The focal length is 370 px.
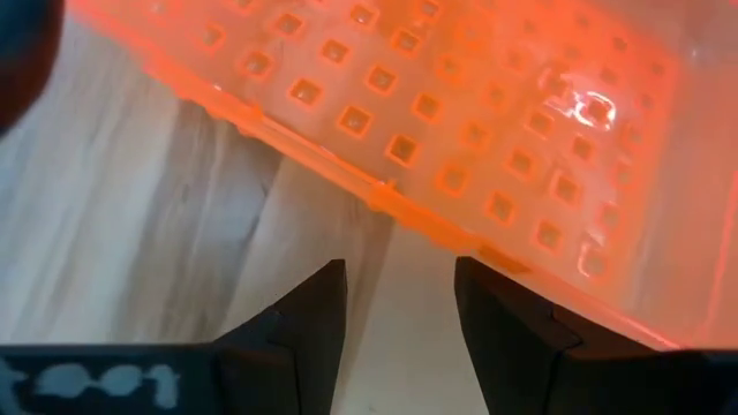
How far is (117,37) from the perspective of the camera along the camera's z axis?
0.123 metres

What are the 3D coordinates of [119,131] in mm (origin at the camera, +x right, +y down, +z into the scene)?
(-84, -27, 124)

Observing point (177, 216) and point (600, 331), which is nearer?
point (600, 331)

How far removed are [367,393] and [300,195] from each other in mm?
69

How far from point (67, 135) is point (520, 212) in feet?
0.493

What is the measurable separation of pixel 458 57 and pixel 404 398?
0.375ft

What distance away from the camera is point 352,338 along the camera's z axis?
12.3 centimetres

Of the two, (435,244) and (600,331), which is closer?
(600,331)

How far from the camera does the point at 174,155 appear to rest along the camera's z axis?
0.125 metres

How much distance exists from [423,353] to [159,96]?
0.125m

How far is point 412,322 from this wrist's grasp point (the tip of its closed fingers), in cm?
2.4

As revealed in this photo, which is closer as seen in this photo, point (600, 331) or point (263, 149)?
point (600, 331)

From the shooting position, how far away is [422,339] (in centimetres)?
12.5

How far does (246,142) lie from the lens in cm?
12.8

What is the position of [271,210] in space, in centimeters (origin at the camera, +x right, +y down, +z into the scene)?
(-3.4, 0.0, 12.5)

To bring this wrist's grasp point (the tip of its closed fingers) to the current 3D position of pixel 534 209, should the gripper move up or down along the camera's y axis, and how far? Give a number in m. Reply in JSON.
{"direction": "up", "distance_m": 0.020}

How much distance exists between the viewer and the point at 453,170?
11.9 cm

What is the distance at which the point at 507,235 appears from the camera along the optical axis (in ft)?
0.386

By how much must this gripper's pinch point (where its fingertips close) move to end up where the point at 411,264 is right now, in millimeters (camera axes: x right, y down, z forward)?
(3, -1, 18)

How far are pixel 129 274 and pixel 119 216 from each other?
0.019 metres

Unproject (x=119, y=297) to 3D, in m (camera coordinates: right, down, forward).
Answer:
(-0.080, 0.028, 0.117)

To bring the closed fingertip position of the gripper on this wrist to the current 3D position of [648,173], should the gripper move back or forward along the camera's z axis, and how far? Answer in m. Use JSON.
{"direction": "forward", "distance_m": 0.019}

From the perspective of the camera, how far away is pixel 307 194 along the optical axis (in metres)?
0.127

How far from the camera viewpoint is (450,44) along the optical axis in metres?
0.125
